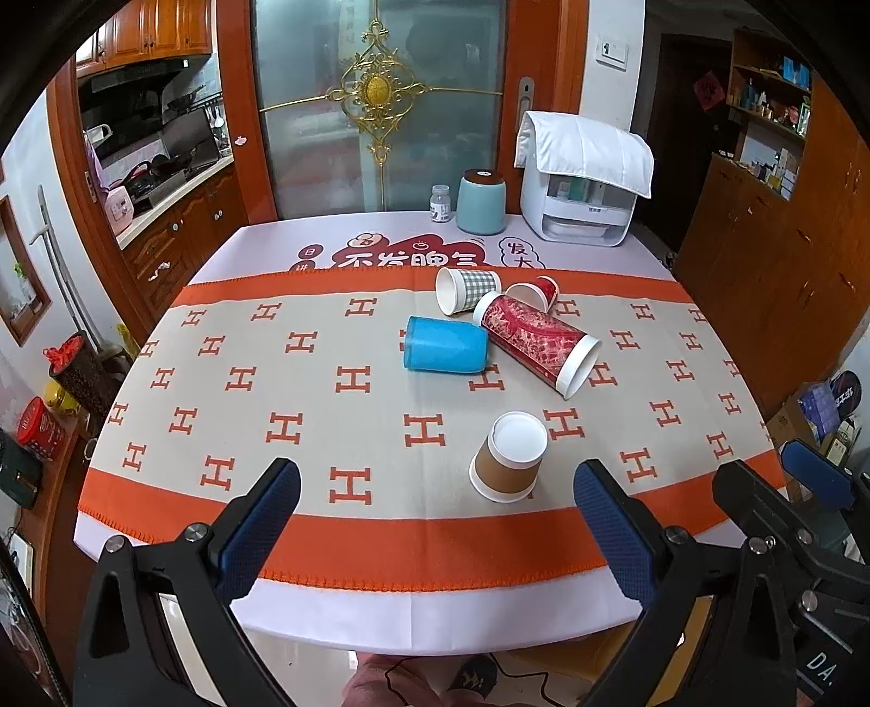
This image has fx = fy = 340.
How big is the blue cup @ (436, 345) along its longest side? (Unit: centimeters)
10.6 cm.
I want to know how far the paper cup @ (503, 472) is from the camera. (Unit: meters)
0.312 m.
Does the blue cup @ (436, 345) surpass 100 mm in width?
No.
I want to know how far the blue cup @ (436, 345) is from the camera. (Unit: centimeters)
43.3 cm.
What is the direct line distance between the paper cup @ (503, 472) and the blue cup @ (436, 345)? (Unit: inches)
7.5 in.
